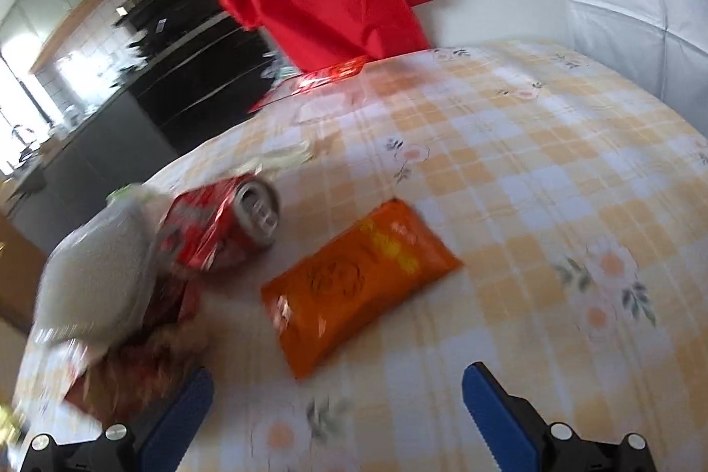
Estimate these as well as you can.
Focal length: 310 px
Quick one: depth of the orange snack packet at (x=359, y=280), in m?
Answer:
0.183 m.
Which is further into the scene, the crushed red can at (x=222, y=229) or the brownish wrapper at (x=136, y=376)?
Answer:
The crushed red can.
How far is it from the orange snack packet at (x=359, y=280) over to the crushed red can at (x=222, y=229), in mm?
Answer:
104 mm.
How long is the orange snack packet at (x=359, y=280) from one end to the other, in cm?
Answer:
11.7 cm.
